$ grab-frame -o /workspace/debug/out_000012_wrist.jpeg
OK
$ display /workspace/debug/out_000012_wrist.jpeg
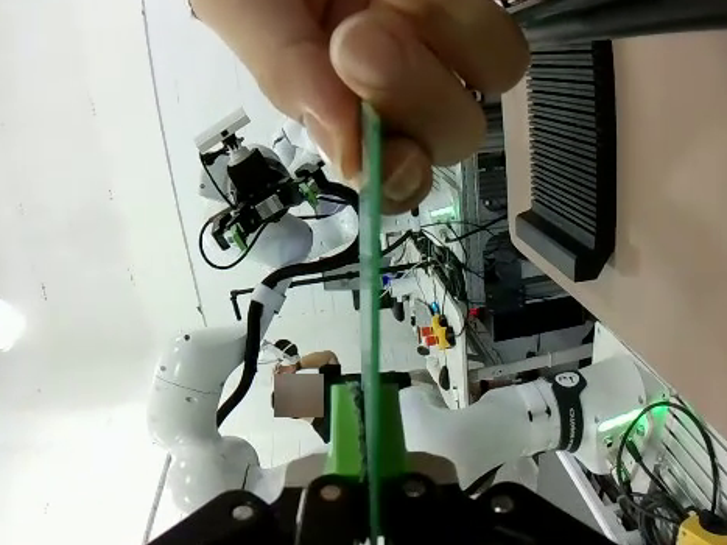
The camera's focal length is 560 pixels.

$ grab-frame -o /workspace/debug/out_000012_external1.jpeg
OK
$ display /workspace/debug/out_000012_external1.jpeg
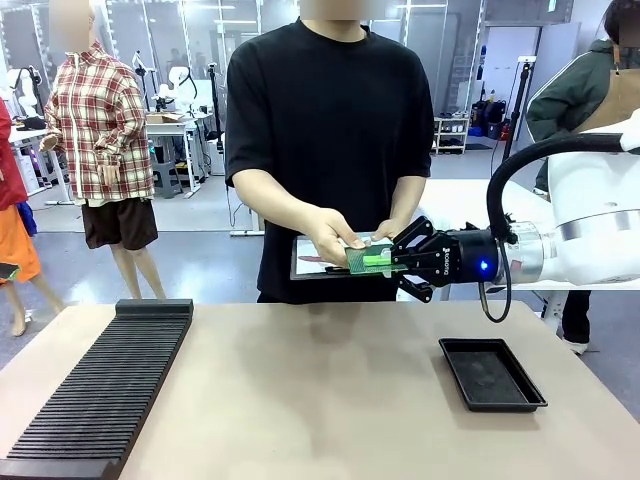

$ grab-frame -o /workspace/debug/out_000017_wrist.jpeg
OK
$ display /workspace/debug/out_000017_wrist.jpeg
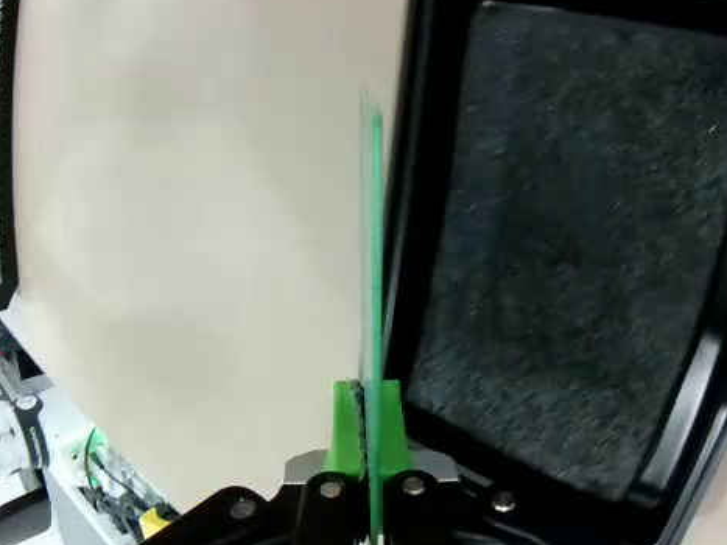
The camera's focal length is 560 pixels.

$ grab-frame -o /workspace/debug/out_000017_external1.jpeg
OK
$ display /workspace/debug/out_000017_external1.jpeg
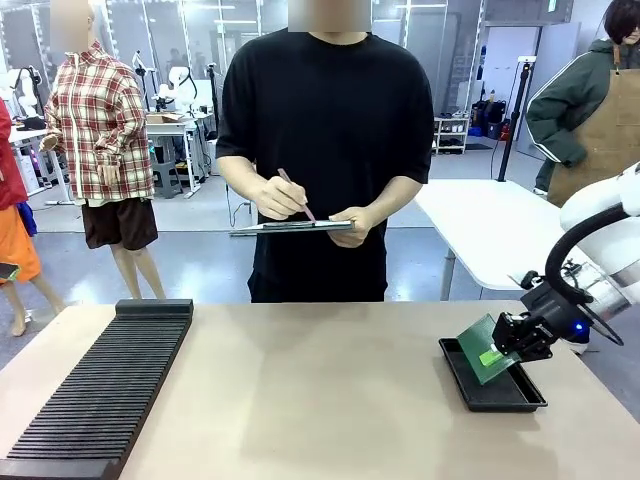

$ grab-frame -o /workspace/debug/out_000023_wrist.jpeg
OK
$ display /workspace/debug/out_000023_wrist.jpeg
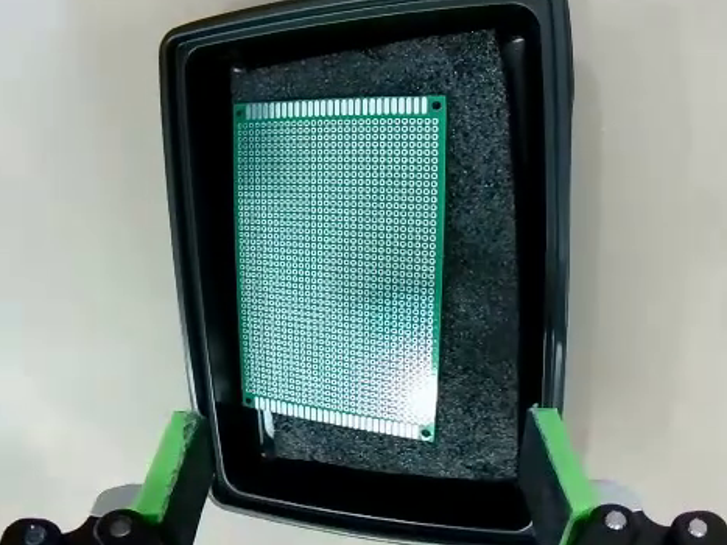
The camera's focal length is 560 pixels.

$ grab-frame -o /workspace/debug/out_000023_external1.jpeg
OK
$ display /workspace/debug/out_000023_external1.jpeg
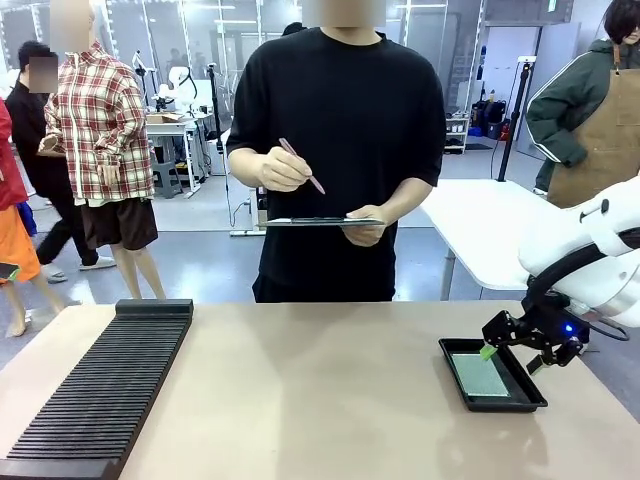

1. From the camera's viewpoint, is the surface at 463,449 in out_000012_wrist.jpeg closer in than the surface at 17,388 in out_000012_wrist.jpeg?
yes
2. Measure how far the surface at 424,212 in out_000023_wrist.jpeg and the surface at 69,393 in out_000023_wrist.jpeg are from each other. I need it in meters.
0.22
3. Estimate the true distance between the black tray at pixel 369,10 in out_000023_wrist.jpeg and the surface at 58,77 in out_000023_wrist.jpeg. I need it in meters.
0.17
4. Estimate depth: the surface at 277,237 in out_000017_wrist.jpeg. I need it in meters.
0.29
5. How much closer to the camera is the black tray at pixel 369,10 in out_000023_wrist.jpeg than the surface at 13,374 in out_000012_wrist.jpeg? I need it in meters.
4.56
